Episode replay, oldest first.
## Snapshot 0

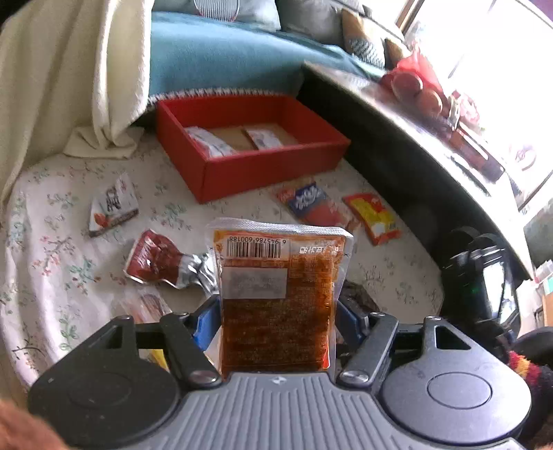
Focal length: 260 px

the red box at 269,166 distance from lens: 13.1in
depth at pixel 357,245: 14.5in
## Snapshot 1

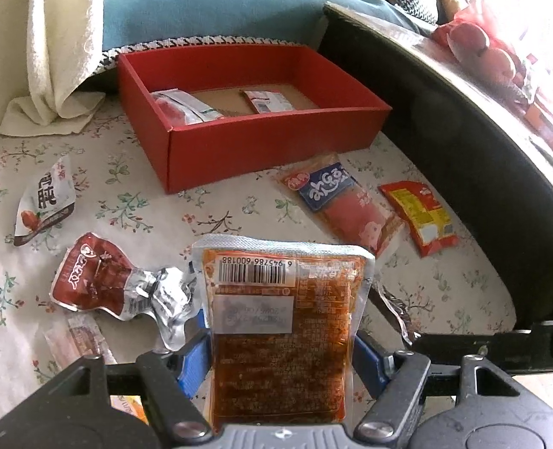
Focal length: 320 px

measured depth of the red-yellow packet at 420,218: 12.9in
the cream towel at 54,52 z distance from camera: 9.0in
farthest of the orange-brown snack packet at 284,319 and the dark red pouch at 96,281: the dark red pouch
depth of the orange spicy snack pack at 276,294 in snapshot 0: 5.2in
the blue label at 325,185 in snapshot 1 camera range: 12.0in
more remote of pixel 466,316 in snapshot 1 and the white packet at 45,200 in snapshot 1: pixel 466,316 in snapshot 1
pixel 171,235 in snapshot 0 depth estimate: 10.6in
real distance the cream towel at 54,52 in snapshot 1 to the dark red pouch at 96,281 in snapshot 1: 9.6in
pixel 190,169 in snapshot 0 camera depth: 11.7in
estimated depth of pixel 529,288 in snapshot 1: 12.1in
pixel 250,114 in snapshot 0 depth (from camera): 17.9in
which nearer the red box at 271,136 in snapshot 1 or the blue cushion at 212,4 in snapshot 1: the red box
